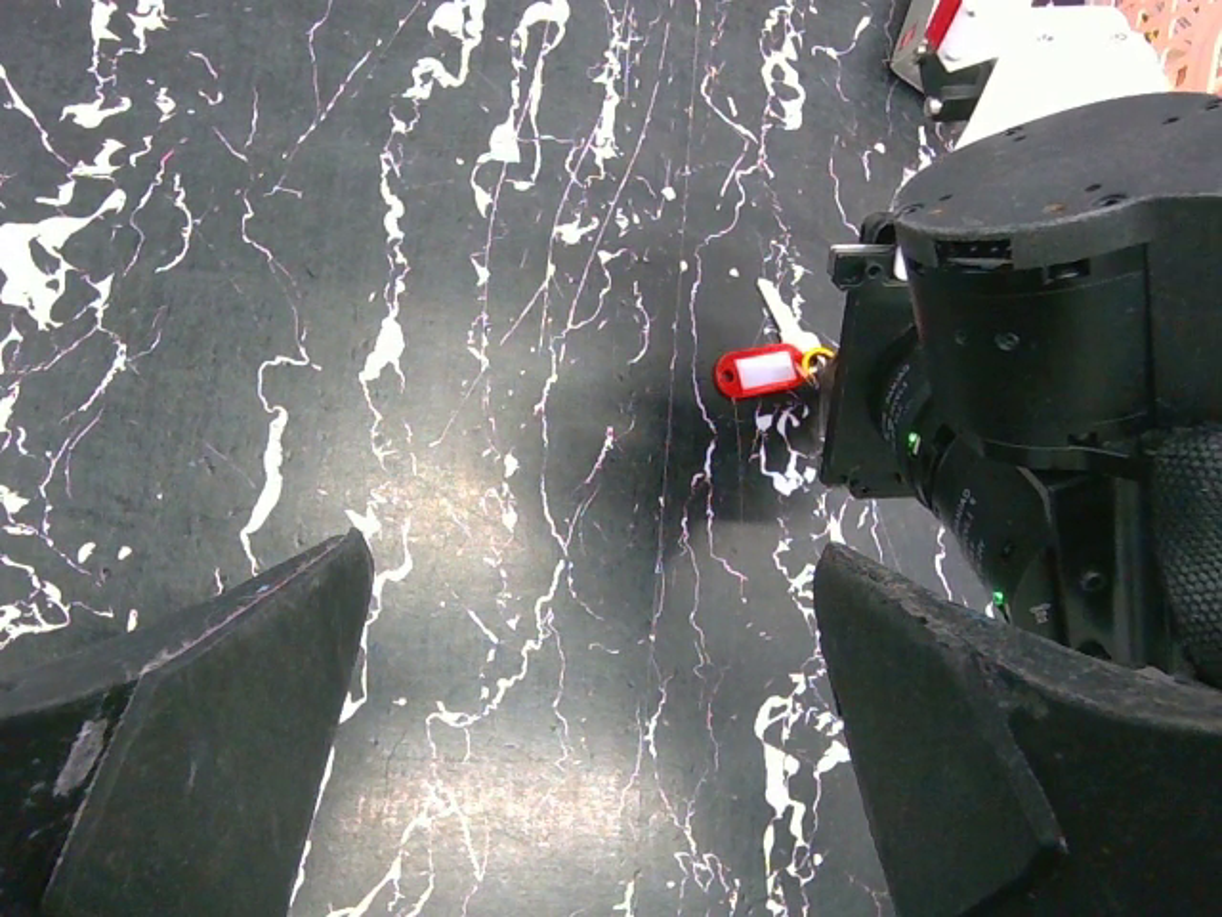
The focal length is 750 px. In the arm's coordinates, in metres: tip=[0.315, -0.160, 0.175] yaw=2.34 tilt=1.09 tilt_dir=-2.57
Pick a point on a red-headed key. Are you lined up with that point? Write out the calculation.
Red-headed key: at (760, 371)
Where the gripper would land if lowered straight down: (453, 578)
Error right in the picture: about 0.138 m
Error up in the picture: about 0.098 m
Picture right, in the arm's axes = (cos(yaw), sin(yaw)) = (cos(2.34), sin(2.34)) = (-0.696, 0.718)
Picture up, in the arm's axes = (-sin(yaw), cos(yaw)) = (-0.718, -0.696)
Move = error right * picture right + error up * picture up = 0.138 * (-0.696, 0.718) + 0.098 * (-0.718, -0.696) = (-0.166, 0.031) m
Target = tip + move = (0.315, -0.160) + (-0.166, 0.031) = (0.149, -0.129) m
Distance to move = sqrt((-0.166)^2 + 0.031^2) = 0.169 m
Lined up (within 0.02 m)? 0.169 >= 0.02, so no
